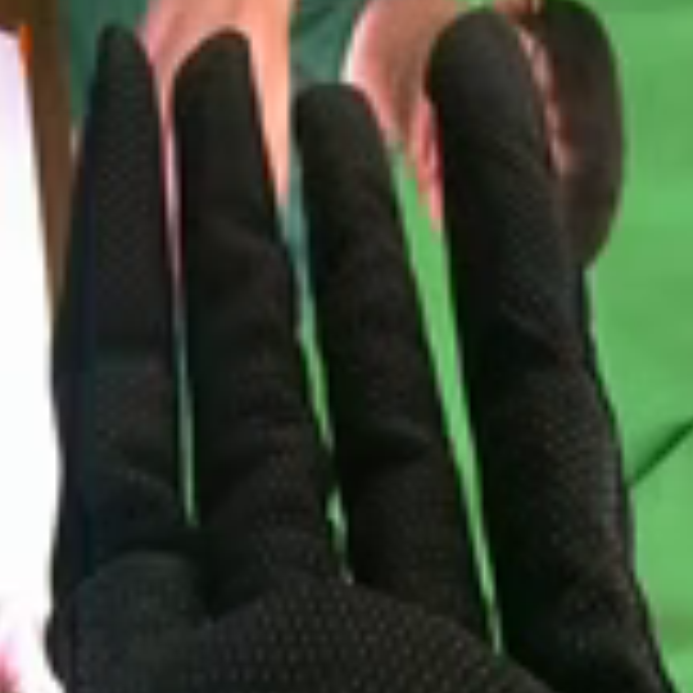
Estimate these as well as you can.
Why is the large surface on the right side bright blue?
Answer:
It isn't blue; it's green.
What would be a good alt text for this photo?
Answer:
A close-up of dark, textured gripper fingers in front of a bright green surface.
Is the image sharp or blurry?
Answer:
Blurry and low resolution.
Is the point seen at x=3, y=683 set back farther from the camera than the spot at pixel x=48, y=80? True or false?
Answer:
False.
